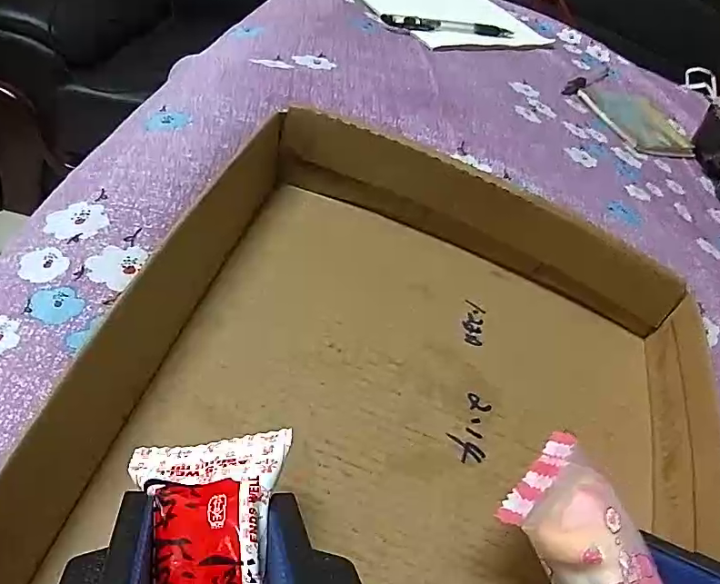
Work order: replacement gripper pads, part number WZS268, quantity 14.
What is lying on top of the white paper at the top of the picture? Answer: It is a black and clear pen.
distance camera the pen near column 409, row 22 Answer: 44.2 centimetres
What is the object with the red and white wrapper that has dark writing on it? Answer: A wrapped snack packet
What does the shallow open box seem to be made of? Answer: The box seems to be made of brown cardboard.
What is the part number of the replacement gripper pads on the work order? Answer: The part number is WZS268.
